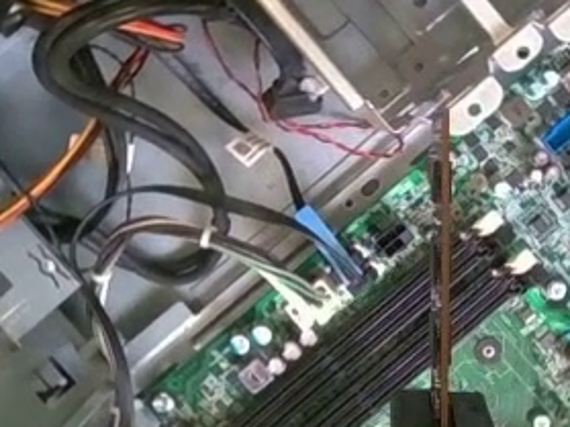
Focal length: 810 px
The surface at 364,29 — depth? I need it in m. Round it. Reply in plain English.
Around 0.34 metres.
The surface at 542,401 is how far from the camera? I need it in m. Round it. Reply in plain English.
Roughly 0.34 metres.
How far does the slot bank @ 342,366 lie from the point of view of this shot? I need it in m. Round it. Reply in plain English.
The depth is 0.34 metres.
what depth is the surface at 109,334 at
I need it in m. Round it. Reply in plain English.
The surface at 109,334 sits about 0.31 metres away.
What's the depth to the surface at 33,101? I need it in m. Round it. Reply in plain English.
Estimated at 0.36 metres.
I'd like the distance from the camera to the surface at 566,144. I need it in m. Round it. Reply in plain English.
I'd say 0.32 metres.
Camera-to-surface at 536,264 range? I need it in m. Round it. Reply in plain English.
0.32 metres, roughly.
distance camera the surface at 521,35
I need it in m. Round it. Reply in plain English.
Maybe 0.19 metres.
